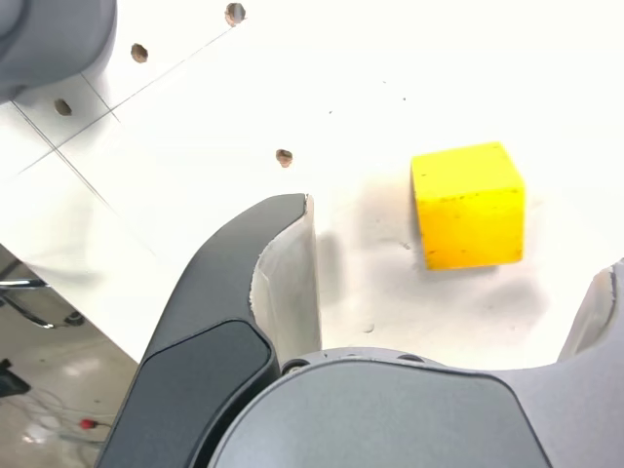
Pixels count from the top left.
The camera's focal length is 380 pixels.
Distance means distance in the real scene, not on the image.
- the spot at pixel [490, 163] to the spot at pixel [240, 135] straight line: 4.7 inches
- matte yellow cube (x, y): [470, 208]
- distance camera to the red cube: can't see any red cube
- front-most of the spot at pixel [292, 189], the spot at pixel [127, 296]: the spot at pixel [292, 189]
